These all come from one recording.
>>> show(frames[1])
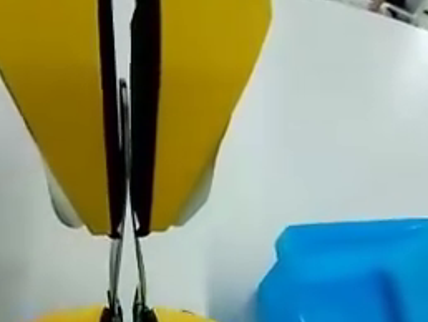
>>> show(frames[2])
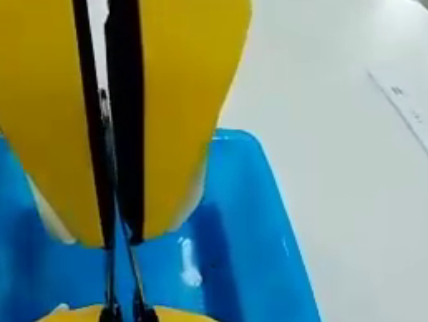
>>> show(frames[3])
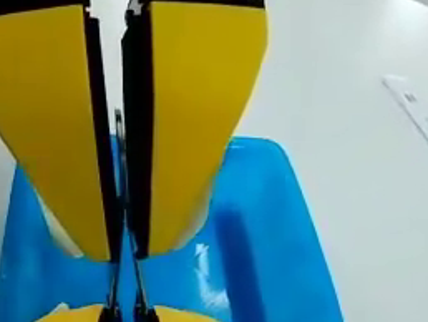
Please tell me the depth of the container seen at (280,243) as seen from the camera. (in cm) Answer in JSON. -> {"answer_cm": 15.4}
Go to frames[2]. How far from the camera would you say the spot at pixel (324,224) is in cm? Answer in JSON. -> {"answer_cm": 20.9}
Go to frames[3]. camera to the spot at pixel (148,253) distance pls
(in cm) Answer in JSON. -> {"answer_cm": 6.5}
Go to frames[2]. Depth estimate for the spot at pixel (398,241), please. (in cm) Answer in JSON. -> {"answer_cm": 21.4}
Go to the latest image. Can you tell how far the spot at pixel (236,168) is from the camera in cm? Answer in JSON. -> {"answer_cm": 17.2}
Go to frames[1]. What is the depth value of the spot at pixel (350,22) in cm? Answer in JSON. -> {"answer_cm": 61.0}
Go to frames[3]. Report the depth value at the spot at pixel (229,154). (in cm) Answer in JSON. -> {"answer_cm": 16.5}
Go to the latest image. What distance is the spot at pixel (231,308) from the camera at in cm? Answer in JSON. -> {"answer_cm": 15.9}
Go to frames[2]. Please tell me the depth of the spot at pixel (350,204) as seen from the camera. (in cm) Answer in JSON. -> {"answer_cm": 22.6}
